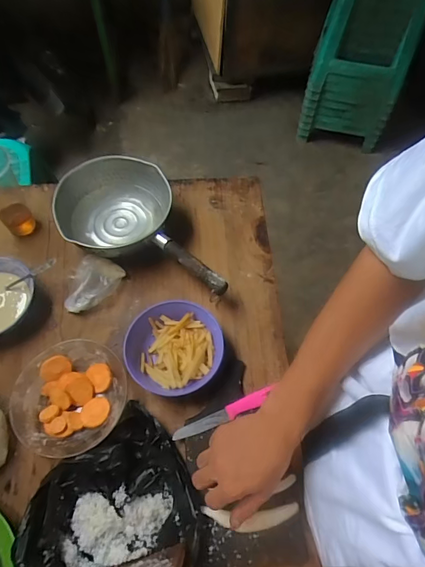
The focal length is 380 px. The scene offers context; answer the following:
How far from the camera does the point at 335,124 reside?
248.9cm

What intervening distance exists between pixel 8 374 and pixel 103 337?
0.528 feet

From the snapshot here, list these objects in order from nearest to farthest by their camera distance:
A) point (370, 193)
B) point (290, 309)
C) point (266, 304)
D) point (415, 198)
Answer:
point (415, 198)
point (370, 193)
point (266, 304)
point (290, 309)

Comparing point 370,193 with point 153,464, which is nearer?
point 370,193

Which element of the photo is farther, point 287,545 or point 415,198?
point 287,545

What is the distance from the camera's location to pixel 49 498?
1.607 ft

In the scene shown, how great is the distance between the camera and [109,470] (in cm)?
49.6

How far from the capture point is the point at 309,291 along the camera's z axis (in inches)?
67.55

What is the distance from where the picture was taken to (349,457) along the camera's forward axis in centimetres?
37.8

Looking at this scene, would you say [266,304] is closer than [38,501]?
No

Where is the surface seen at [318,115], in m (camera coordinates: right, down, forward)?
(0.665, -1.053, 2.385)

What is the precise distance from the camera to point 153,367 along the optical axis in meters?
0.61

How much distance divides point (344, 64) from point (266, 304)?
1.91m

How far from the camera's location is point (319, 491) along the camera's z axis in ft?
1.46

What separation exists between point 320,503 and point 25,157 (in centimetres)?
151.4

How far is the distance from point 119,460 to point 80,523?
0.10 metres

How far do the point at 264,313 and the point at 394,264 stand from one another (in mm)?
334

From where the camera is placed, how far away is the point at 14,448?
0.57m

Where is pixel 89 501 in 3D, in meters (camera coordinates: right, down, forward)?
(-0.166, 0.293, 0.512)

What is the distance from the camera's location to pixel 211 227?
2.570ft

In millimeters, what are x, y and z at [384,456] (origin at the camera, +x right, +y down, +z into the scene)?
(148, 149, 328)

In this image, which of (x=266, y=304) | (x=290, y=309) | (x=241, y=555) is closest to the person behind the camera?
(x=241, y=555)

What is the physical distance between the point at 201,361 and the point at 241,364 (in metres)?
0.07
